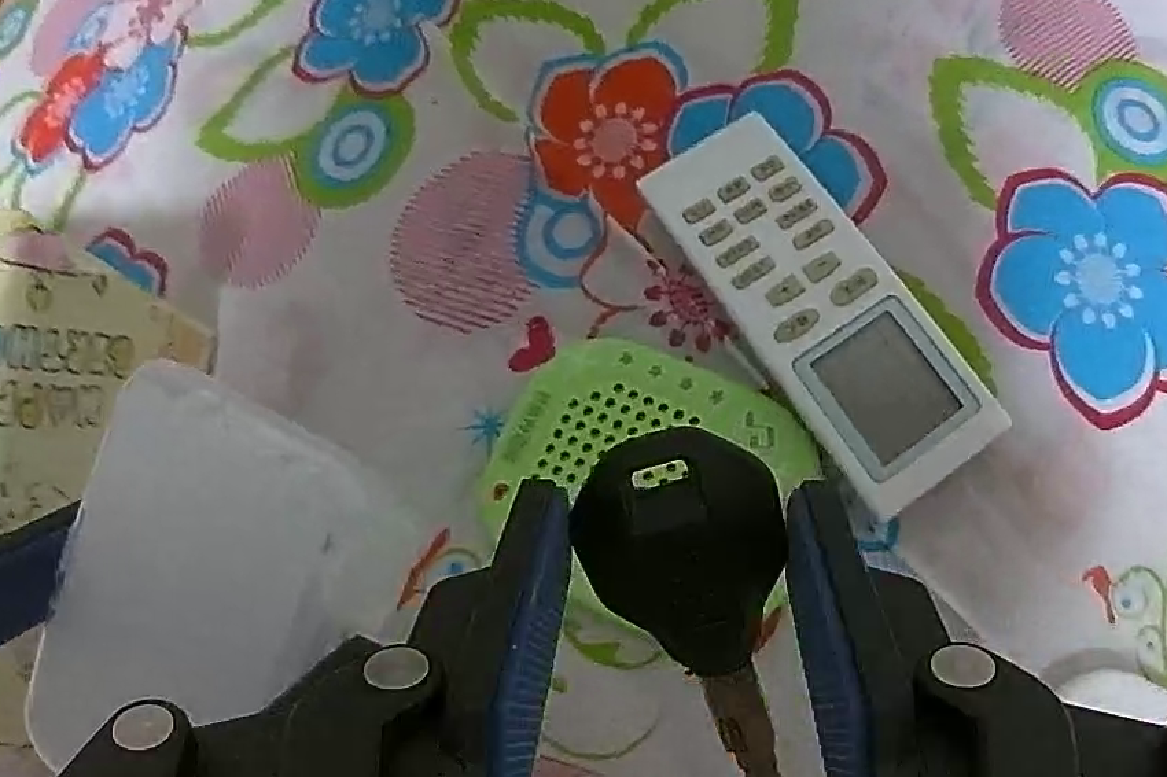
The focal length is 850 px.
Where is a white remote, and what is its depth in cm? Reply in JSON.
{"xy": [831, 324], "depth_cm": 22.4}
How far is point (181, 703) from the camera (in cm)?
10.9
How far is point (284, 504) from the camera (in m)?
0.116
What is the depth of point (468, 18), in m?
0.311
